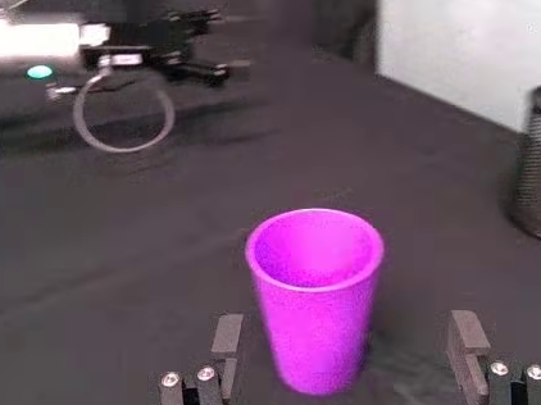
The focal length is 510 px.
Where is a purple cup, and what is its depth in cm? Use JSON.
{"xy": [314, 299], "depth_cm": 21.2}
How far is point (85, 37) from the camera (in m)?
0.445
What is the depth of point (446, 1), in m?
0.953
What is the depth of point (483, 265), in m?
0.353
